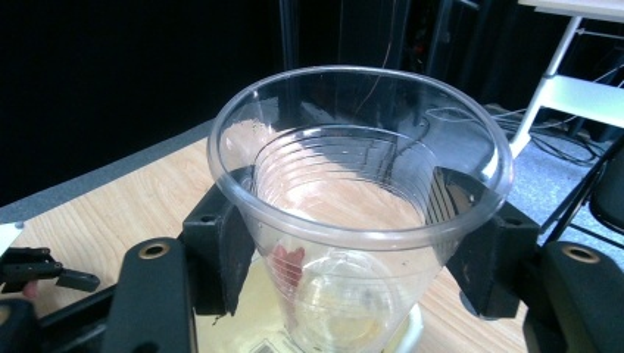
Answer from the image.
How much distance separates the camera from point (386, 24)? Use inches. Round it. 50in
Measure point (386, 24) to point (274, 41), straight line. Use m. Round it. 0.49m
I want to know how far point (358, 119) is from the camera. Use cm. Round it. 14cm
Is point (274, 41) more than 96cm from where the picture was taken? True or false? true
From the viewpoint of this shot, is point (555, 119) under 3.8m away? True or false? true
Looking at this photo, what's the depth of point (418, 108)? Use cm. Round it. 12cm
